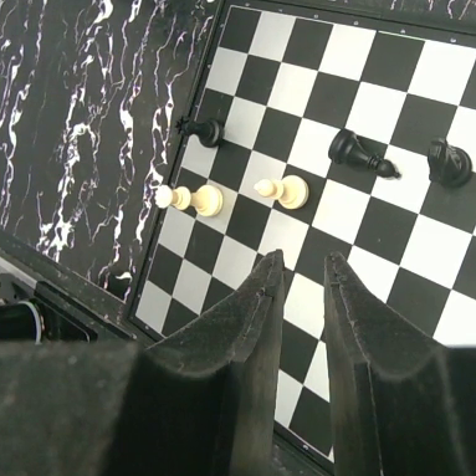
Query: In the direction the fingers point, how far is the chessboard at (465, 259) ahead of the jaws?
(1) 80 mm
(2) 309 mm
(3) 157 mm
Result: 1
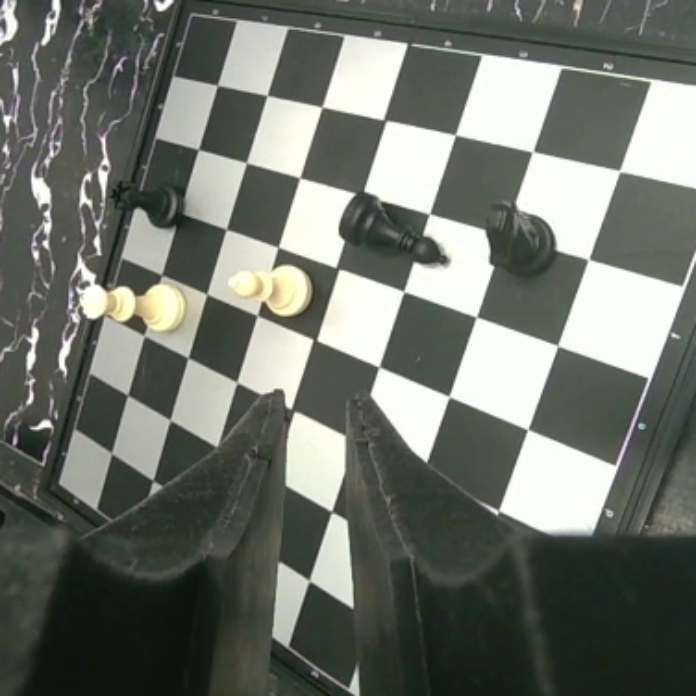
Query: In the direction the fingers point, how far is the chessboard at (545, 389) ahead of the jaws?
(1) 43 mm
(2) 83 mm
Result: 2
